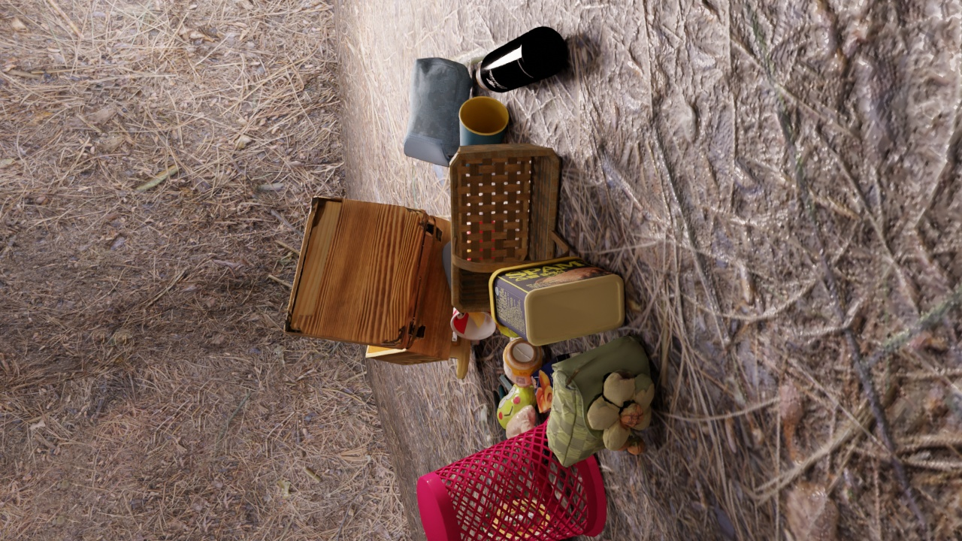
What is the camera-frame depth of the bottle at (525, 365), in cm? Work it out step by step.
Opposite edges: (530, 343), (511, 381)
Actual span across the view: about 6.8 cm
Span in the image = sqrt((530 - 511)^2 + (381 - 343)^2) = 42 px
Focal length: about 690 px
Distance = focal length * actual span / span in the image = 690 * 6.8 / 42 = 111.7 cm
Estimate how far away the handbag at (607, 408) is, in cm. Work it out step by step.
Opposite edges: (617, 337), (617, 450)
Actual span across the view: about 13.2 cm
Span in the image = 450 - 337 = 113 px
Distance = focal length * actual span / span in the image = 690 * 13.2 / 113 = 80.6 cm
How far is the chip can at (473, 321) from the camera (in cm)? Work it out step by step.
Opposite edges: (445, 248), (493, 333)
Actual span across the view: about 16.1 cm
Span in the image = sqrt((493 - 445)^2 + (333 - 248)^2) = 98 px
Distance = focal length * actual span / span in the image = 690 * 16.1 / 98 = 113.4 cm
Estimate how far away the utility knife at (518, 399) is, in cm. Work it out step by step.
Opposite edges: (505, 376), (505, 429)
Actual span across the view: about 9.4 cm
Span in the image = 429 - 376 = 53 px
Distance = focal length * actual span / span in the image = 690 * 9.4 / 53 = 122.4 cm
